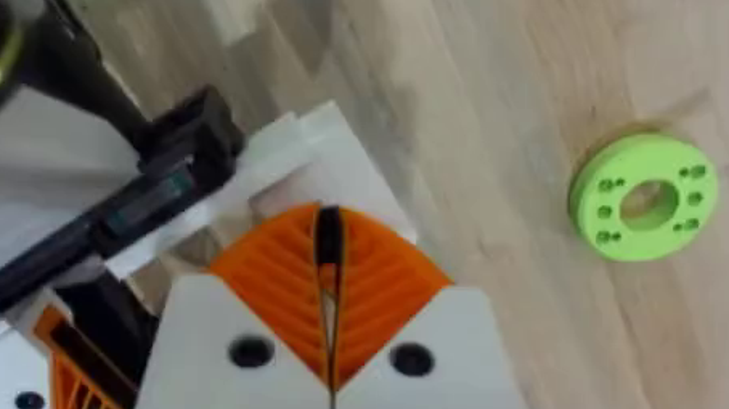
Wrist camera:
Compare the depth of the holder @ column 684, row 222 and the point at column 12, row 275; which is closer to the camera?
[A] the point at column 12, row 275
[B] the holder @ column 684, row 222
[A] the point at column 12, row 275
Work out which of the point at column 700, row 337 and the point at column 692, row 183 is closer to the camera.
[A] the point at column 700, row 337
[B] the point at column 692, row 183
[B] the point at column 692, row 183
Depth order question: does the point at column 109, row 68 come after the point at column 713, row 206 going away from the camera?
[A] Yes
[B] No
[B] No
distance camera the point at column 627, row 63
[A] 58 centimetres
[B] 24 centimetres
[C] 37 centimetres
[C] 37 centimetres
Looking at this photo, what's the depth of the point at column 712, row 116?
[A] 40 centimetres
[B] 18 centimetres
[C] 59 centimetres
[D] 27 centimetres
[A] 40 centimetres
